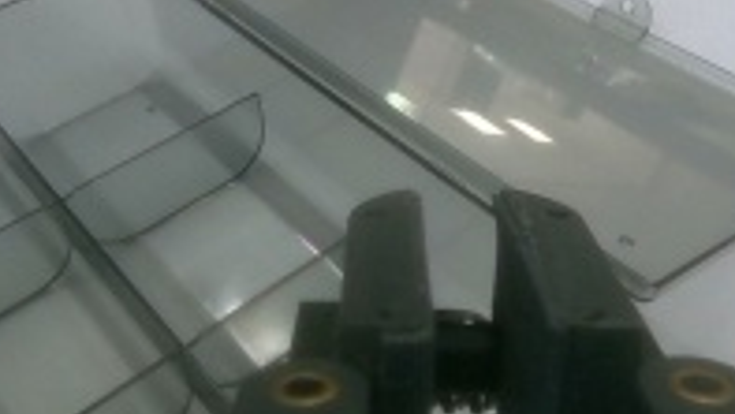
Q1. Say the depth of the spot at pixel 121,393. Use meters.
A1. 0.161

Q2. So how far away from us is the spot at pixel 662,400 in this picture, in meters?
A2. 0.066

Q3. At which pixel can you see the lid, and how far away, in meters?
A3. 531,76, 0.267m

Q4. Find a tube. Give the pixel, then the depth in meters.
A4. no tube in view

